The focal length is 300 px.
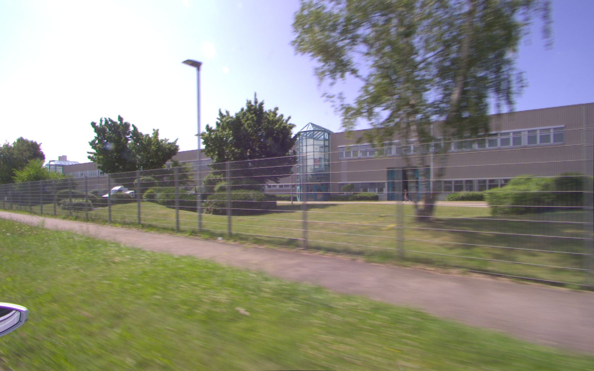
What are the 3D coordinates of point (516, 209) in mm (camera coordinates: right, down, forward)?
(6323, 495, 8760)

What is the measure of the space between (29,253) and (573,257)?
35.5ft

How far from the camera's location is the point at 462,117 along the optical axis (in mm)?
7486

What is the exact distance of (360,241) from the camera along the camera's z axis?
687 centimetres

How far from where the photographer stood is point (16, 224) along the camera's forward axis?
10934 millimetres

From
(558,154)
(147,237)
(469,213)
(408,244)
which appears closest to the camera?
(408,244)

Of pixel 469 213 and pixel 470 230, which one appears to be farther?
pixel 469 213

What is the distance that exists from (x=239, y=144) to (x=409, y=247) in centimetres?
1909

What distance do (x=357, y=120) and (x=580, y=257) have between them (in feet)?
19.0

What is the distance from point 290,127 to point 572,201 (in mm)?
19765

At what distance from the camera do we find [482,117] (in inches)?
291

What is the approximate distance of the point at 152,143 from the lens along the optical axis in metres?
28.6

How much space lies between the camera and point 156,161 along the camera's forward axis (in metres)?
31.0

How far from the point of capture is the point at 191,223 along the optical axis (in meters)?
11.2

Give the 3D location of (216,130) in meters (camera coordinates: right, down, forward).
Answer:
(-6.28, -4.51, 23.52)

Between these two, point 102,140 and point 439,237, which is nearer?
point 439,237

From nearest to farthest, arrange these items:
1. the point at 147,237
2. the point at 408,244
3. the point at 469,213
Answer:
1. the point at 408,244
2. the point at 147,237
3. the point at 469,213

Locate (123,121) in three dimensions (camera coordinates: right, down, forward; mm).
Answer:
(-16298, -6292, 28457)

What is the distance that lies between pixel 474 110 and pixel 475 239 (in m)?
2.73

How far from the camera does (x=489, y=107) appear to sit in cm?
668

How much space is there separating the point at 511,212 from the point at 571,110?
35.2 m

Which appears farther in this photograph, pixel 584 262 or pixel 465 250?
pixel 465 250

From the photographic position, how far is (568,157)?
33453 millimetres
